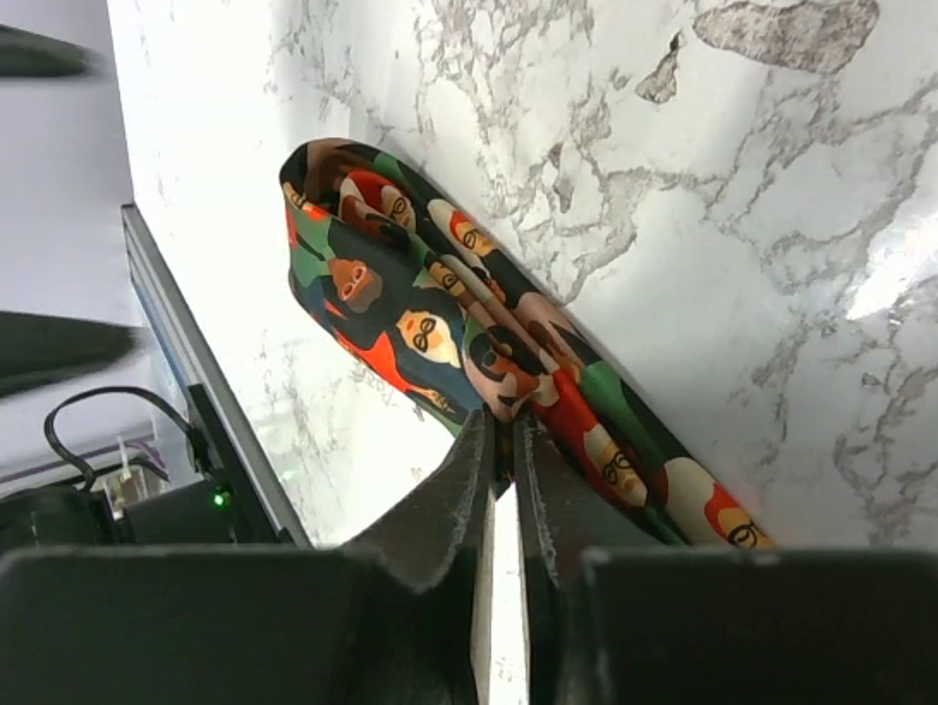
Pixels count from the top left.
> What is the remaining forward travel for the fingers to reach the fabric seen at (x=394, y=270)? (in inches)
Around 1.2 in
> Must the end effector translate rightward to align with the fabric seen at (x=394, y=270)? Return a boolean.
False
